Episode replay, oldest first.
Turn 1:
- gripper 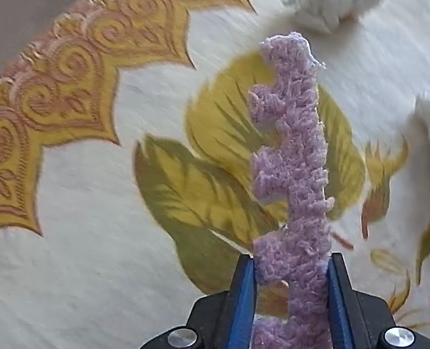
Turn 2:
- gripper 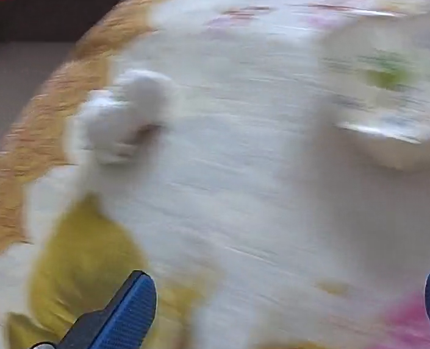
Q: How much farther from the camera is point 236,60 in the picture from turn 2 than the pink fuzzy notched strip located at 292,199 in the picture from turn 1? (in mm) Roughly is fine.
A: 115
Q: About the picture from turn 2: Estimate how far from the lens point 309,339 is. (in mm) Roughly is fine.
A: 153
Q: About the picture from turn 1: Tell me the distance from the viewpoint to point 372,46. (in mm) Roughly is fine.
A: 222
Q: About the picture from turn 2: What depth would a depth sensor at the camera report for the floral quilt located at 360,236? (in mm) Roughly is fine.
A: 167
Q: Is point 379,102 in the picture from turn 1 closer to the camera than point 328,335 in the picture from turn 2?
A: No
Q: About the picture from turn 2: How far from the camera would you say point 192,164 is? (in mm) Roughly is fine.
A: 214
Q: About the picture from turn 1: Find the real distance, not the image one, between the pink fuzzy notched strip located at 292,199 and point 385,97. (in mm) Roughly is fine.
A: 129
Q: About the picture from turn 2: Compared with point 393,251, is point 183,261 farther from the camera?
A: Yes
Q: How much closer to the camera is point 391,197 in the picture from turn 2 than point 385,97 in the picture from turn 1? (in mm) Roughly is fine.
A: 39
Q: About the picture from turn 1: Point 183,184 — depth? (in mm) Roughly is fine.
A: 186
